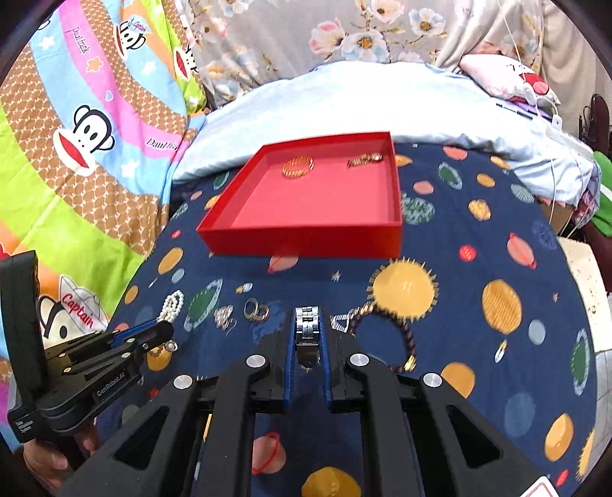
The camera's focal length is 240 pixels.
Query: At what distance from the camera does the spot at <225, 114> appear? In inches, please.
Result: Looks like 31.2in.
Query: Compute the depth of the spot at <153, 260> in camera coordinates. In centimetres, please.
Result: Close to 35.4cm.
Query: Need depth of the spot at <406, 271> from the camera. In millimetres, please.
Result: I'd say 225mm.
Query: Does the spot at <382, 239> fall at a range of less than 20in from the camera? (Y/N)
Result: Y
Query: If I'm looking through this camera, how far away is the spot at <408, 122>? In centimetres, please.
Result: The spot at <408, 122> sits about 39.1cm away.
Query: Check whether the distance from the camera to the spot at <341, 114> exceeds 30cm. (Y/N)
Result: Y
